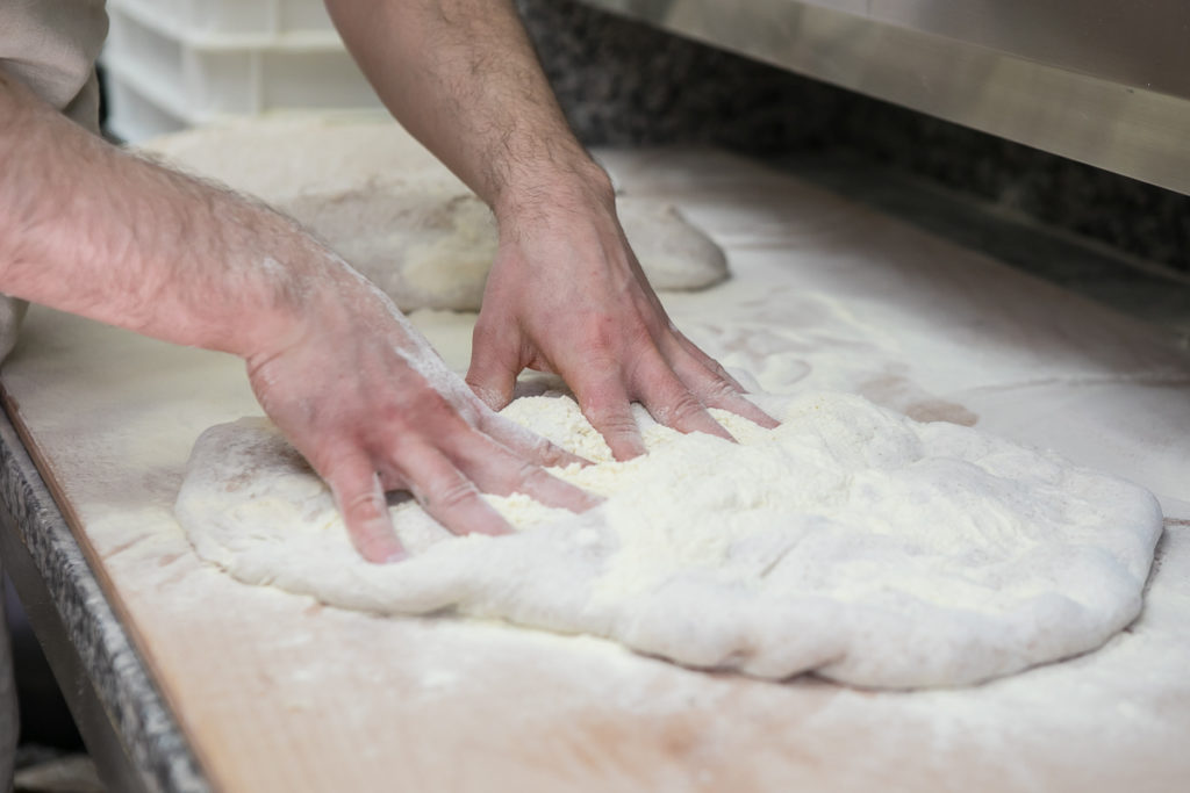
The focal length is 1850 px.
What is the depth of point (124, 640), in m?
0.92
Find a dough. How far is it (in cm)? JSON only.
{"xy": [733, 543], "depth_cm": 95.9}
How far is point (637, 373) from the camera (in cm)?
113.0
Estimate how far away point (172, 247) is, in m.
1.00
